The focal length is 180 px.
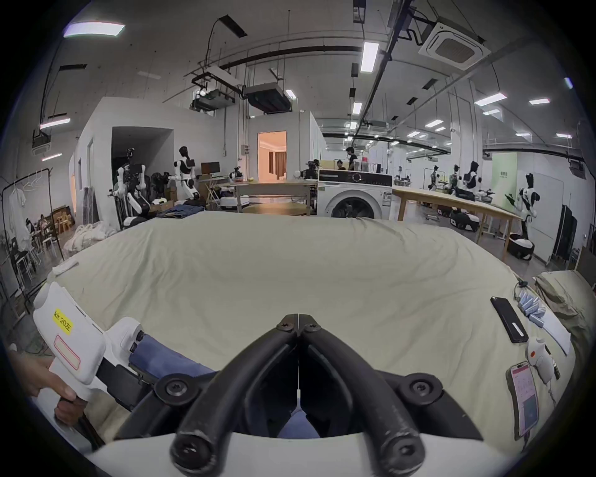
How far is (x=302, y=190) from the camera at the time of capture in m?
1.499

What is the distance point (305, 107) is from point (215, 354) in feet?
32.445

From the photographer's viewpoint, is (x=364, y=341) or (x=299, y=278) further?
(x=299, y=278)

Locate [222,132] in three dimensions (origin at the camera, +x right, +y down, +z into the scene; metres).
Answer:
(-2.688, -3.767, 5.193)

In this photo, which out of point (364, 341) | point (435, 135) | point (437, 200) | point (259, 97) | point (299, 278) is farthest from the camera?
point (435, 135)

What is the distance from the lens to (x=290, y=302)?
1.078 feet

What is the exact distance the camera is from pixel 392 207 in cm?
133.1

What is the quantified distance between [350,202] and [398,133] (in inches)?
330.67

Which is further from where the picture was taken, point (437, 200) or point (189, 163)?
point (189, 163)

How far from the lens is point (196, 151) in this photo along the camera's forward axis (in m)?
4.474

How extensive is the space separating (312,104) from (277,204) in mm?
8200

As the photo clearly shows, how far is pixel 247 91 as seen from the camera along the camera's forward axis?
12.827 ft

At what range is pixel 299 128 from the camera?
214.69 inches

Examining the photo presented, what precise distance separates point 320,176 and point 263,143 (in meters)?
6.204

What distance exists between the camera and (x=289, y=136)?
5602 millimetres

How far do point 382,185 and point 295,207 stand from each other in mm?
1004

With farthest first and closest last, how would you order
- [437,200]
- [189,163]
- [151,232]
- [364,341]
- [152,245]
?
[189,163], [437,200], [151,232], [152,245], [364,341]

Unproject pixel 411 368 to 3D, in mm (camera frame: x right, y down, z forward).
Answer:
(163, 187, 174)

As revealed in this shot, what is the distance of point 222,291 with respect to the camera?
0.350 m

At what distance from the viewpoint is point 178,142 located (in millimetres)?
3774

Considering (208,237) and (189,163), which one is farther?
(189,163)

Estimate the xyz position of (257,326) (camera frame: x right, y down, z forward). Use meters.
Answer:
(-0.068, 0.147, 0.267)

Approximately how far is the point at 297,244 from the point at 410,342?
44.4cm
